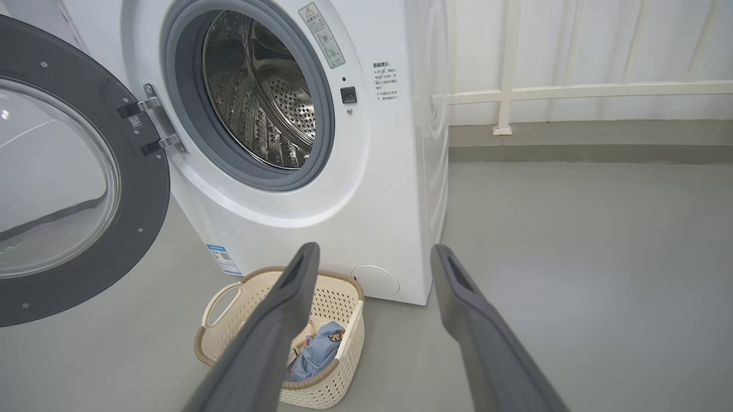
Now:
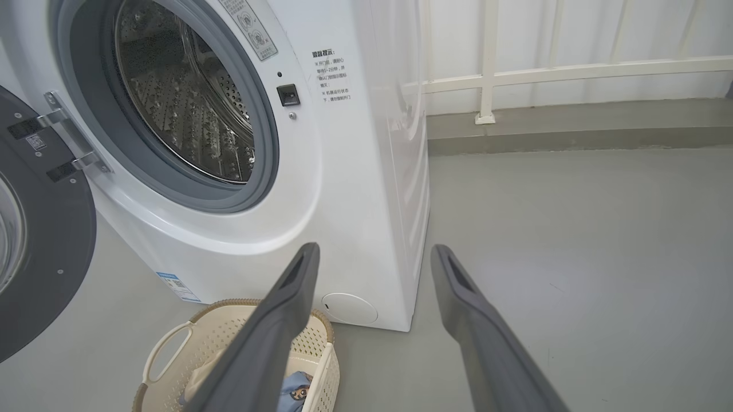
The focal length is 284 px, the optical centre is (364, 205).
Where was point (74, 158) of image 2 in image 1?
[160, 138]
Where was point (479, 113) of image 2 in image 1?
[496, 125]
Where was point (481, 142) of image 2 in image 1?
[498, 151]
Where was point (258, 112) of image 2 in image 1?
[322, 107]
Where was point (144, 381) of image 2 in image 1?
[203, 325]
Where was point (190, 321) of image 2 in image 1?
[240, 282]
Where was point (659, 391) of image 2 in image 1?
[646, 365]
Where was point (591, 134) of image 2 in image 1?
[602, 148]
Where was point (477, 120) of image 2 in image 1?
[495, 131]
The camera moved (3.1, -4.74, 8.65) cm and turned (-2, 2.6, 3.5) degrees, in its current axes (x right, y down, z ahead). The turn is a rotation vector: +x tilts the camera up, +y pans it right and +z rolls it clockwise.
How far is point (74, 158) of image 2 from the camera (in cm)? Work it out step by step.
In image 1: (160, 138)
Lens distortion: too large to triangulate
Depth by eye: about 42.3 cm
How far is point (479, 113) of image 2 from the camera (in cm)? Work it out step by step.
In image 1: (496, 125)
Lens distortion: small
With the camera's turn undone = (496, 125) rotated by (2, -2.6, -3.5) degrees = (477, 108)
Disparity in y = 108 - 113 = -5 px, too small to triangulate
Depth by eye: about 103.4 cm
